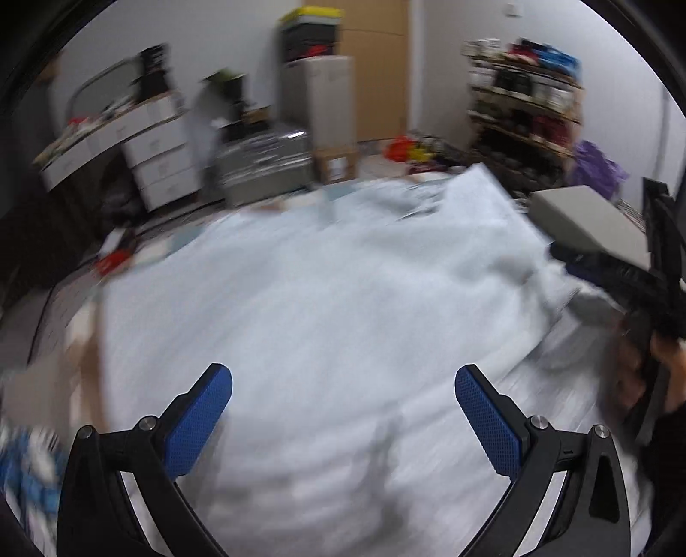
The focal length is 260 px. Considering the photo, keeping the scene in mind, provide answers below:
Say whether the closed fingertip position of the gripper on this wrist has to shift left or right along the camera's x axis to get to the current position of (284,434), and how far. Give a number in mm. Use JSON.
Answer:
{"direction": "left", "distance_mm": 43}

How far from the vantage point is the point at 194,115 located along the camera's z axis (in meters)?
1.25

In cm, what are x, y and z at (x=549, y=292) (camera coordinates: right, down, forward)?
(23.6, 0.0, 23.6)

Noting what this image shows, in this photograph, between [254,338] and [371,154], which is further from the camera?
[371,154]

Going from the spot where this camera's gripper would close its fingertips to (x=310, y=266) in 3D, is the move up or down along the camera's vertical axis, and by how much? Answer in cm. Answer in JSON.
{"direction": "up", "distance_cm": 5.9}

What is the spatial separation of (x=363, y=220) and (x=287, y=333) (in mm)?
163

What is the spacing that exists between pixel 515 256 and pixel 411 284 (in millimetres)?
157

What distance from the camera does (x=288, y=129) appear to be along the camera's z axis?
44.87 inches

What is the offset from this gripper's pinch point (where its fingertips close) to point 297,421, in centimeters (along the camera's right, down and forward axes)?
(-3.4, 5.8, 4.2)

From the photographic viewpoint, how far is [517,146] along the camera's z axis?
1.11 meters

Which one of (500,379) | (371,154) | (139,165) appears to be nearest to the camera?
(500,379)

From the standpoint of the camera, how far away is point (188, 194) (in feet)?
4.29

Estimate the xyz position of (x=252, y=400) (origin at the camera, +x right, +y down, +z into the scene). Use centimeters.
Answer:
(-6.7, 7.8, 17.1)

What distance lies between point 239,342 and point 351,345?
0.09 m

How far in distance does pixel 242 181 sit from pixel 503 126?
1.45 metres

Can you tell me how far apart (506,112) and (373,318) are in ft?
5.11

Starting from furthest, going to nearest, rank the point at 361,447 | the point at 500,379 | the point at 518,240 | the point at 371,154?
the point at 371,154
the point at 518,240
the point at 500,379
the point at 361,447

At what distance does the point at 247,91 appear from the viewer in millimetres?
1335

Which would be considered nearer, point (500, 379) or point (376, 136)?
point (500, 379)

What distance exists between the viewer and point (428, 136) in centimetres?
180.3

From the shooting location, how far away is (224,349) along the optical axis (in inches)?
7.20

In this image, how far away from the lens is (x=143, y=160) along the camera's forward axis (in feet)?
3.28

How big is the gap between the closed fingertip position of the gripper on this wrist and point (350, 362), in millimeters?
71

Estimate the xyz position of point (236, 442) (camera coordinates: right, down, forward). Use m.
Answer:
(-0.077, 0.107, 0.154)

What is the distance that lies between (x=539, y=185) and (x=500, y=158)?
291 mm

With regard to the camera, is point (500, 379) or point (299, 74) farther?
point (299, 74)

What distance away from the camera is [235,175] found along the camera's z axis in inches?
45.09
